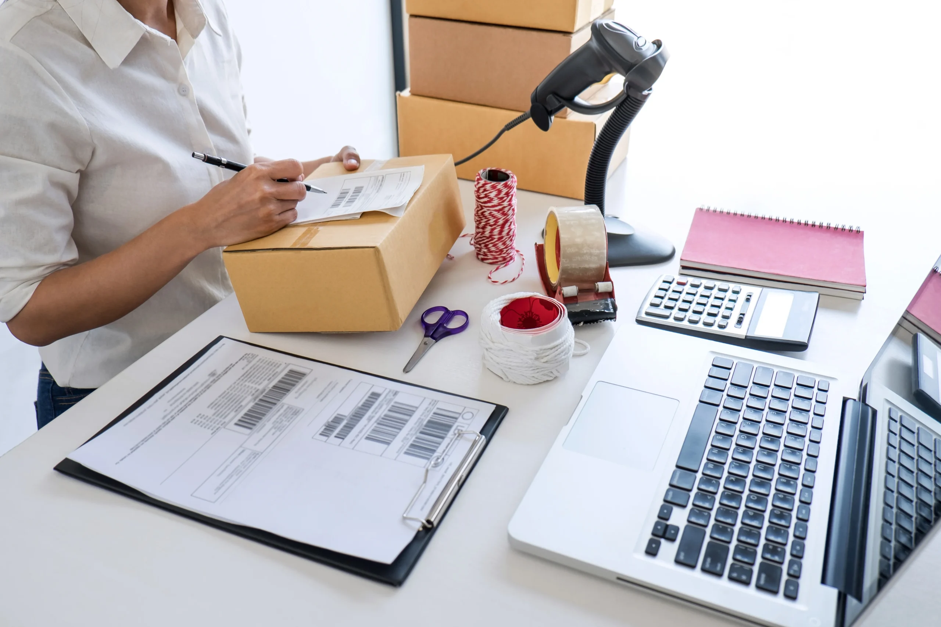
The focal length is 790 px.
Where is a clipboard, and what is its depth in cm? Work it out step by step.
Position in the image: (296, 546)
Edges: (58, 463), (450, 505)
Size in the image = sqrt((450 - 58)^2 + (505 - 463)^2) = 394 px
True size ≈ 28.9 cm
Distance = focal length * true size / size in the image = 790 * 28.9 / 394 = 57.9 cm
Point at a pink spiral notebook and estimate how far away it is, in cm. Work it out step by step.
Position in the image: (775, 253)
Edges: (687, 240), (864, 264)
Size in the image = sqrt((864 - 687)^2 + (264 - 240)^2) = 179 px
True size ≈ 20.1 cm
Distance = focal length * true size / size in the image = 790 * 20.1 / 179 = 88.7 cm
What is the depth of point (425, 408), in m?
0.686
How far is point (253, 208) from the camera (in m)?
0.743
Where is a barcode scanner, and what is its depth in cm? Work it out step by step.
Position in the image: (626, 108)
Edges: (592, 24), (622, 264)
Size in the image = sqrt((622 - 592)^2 + (264 - 24)^2) = 242 px
True size ≈ 26.9 cm
Distance = focal length * true size / size in the image = 790 * 26.9 / 242 = 87.8 cm
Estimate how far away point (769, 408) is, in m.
0.652
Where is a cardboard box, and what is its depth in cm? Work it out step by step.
Position in the image: (350, 259)
Edges: (243, 308), (463, 211)
Size in the image = sqrt((463 - 243)^2 + (308 - 211)^2) = 240 px
True size ≈ 22.9 cm
Distance = focal length * true size / size in the image = 790 * 22.9 / 240 = 75.4 cm
